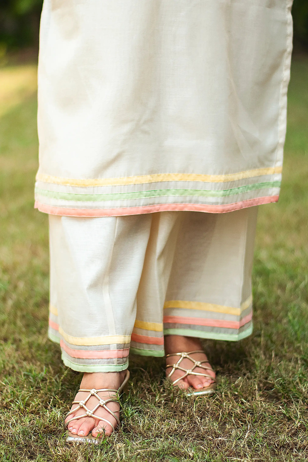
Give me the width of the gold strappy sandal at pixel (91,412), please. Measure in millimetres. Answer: Around 92 mm, I'd say.
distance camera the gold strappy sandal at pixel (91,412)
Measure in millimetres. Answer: Roughly 1369 mm.
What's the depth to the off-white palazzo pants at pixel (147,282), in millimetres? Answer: It's about 1432 mm away.
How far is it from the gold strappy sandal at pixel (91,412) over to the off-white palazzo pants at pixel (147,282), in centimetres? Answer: Estimated: 26.1 cm.
